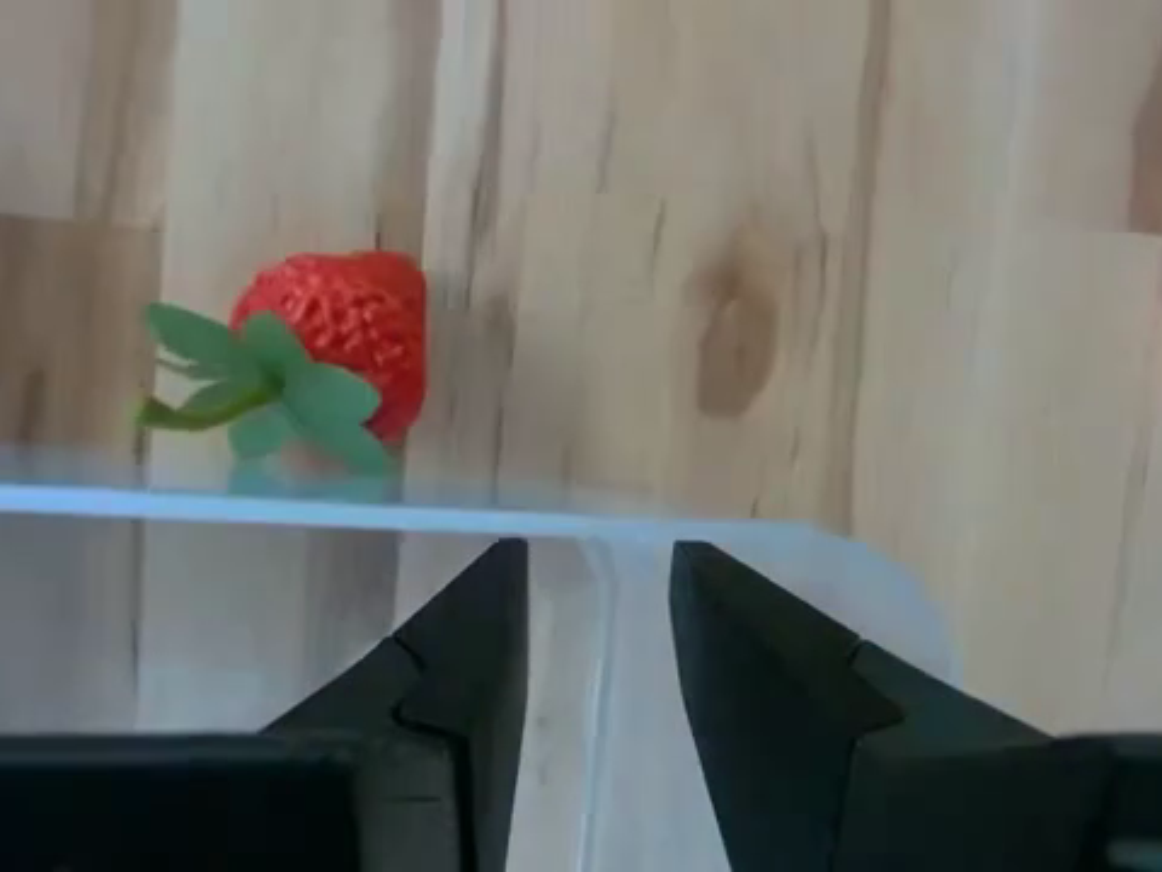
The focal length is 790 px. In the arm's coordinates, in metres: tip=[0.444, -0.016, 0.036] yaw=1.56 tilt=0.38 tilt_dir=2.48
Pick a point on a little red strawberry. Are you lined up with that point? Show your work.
Little red strawberry: at (332, 333)
Going straight down, the gripper lands at: (540, 529)
Offset right in the image ≈ -0.038 m
Offset up in the image ≈ 0.035 m
Image right, in the arm's axes = (cos(yaw), sin(yaw)) = (cos(1.56), sin(1.56)) = (0.011, 1.000)
Image up, in the arm's axes = (-sin(yaw), cos(yaw)) = (-1.000, 0.011)
Move = offset right · image right + offset up · image up = -0.038 · (0.011, 1.000) + 0.035 · (-1.000, 0.011) = (-0.035, -0.038) m
Target = tip + move = (0.444, -0.016) + (-0.035, -0.038) = (0.409, -0.054) m
Distance to move = √((-0.035)² + (-0.038)²) = 0.052 m
Lined up (within 0.02 m)? 0.052 ≥ 0.02, so no
